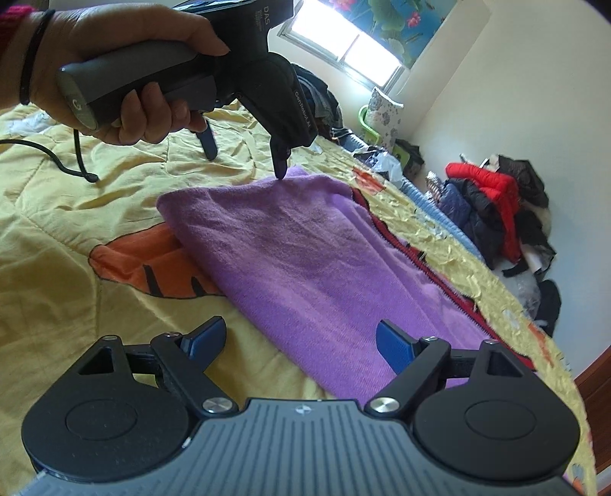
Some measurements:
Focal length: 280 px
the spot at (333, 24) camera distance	161.9 cm.
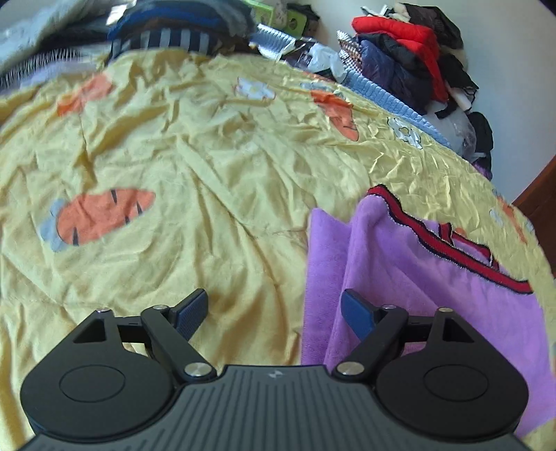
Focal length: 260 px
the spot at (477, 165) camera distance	129.7 cm.
